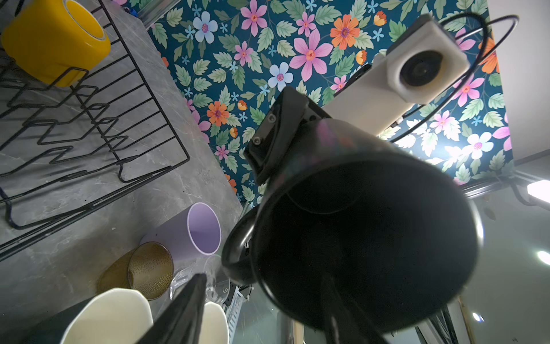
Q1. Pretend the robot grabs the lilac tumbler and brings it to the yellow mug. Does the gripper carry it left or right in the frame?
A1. left

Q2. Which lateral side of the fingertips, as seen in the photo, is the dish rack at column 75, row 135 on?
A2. left

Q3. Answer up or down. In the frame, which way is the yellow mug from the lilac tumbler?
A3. up

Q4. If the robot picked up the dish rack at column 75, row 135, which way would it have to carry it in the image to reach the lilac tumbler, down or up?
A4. down

